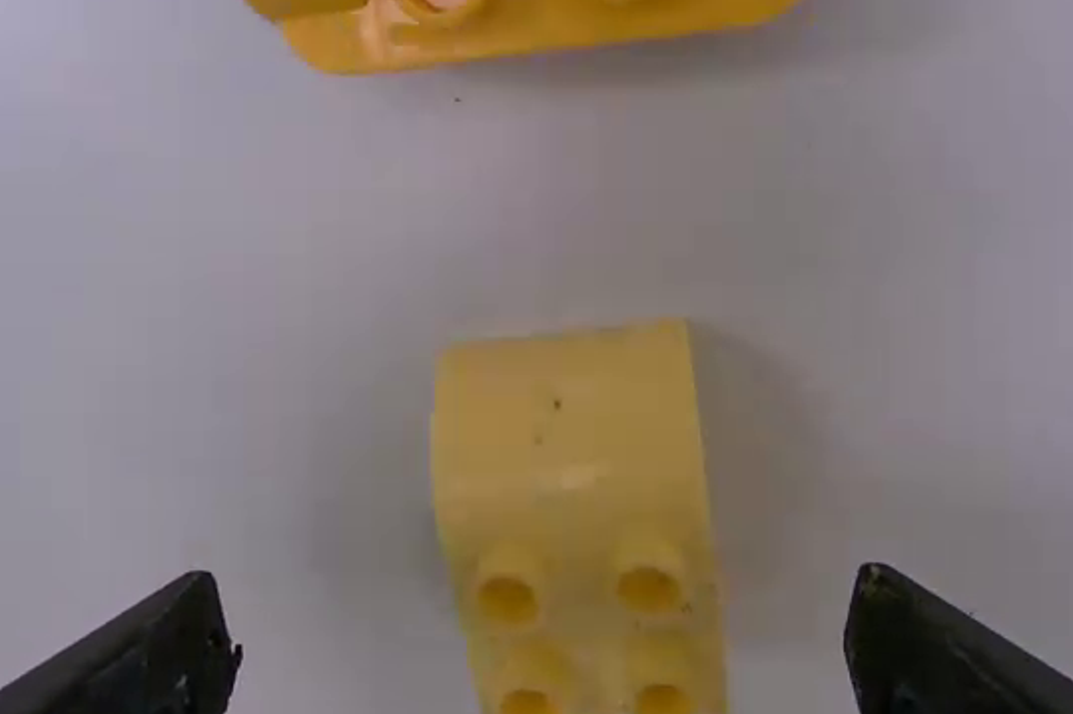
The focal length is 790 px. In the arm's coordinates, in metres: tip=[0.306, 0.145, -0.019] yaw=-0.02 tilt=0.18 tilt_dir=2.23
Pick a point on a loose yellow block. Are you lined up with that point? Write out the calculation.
Loose yellow block: at (573, 415)
Spot straight below the gripper: (538, 613)
Gap right in the picture ~ 0.003 m
Gap up in the picture ~ 0.028 m
Picture right, in the arm's axes = (cos(yaw), sin(yaw)) = (cos(-0.02), sin(-0.02)) = (1.000, -0.020)
Picture up, in the arm's axes = (-sin(yaw), cos(yaw)) = (0.020, 1.000)
Move = gap right * picture right + gap up * picture up = 0.003 * (1.000, -0.020) + 0.028 * (0.020, 1.000) = (0.004, 0.028) m
Goal = tip + move = (0.306, 0.145) + (0.004, 0.028) = (0.310, 0.173) m
Distance to move = sqrt(0.004**2 + 0.028**2) = 0.028 m
Lined up (within 0.02 m)? 0.028 >= 0.02, so no
